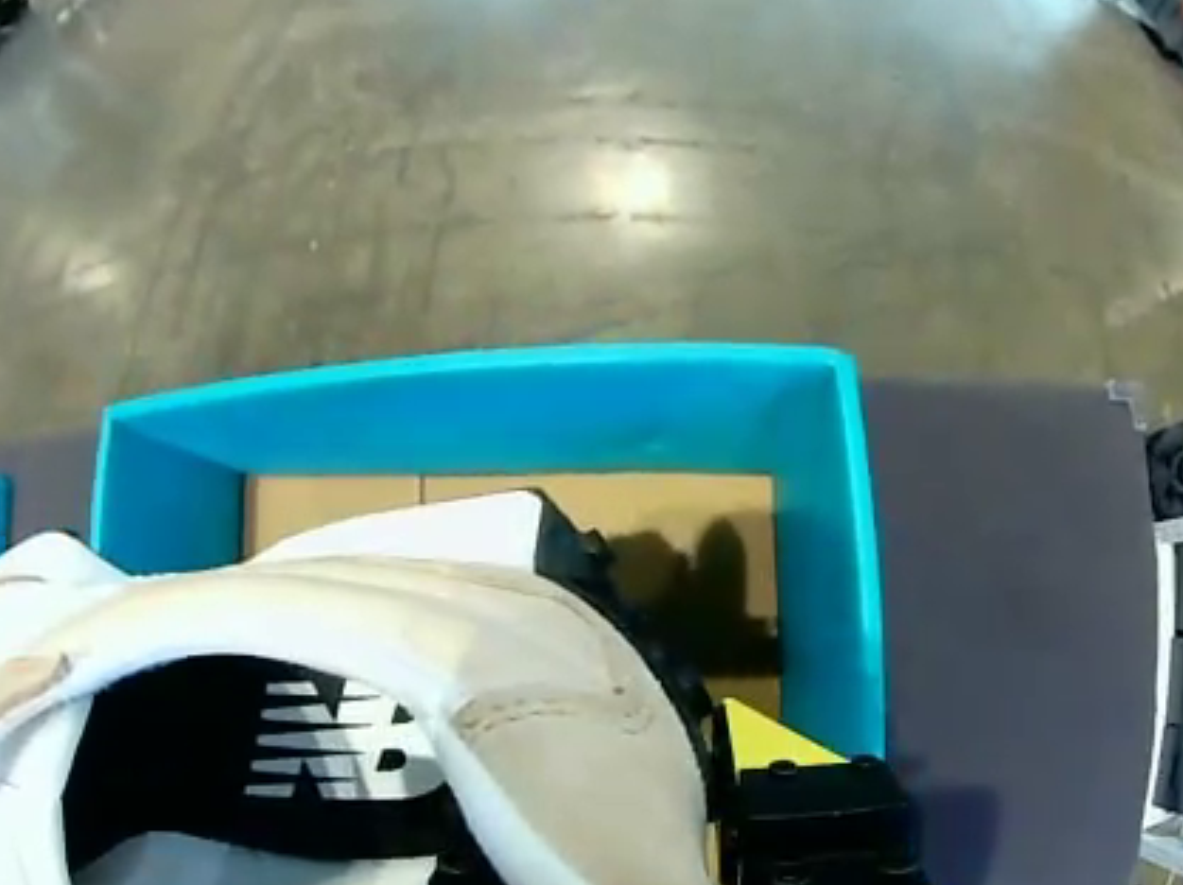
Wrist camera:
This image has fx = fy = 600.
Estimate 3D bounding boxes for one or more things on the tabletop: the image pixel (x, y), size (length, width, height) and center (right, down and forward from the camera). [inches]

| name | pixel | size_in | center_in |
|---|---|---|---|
| teal box | [174, 469] | [18.2, 6.0, 5.4] | [-4.4, 1.1, 11.3] |

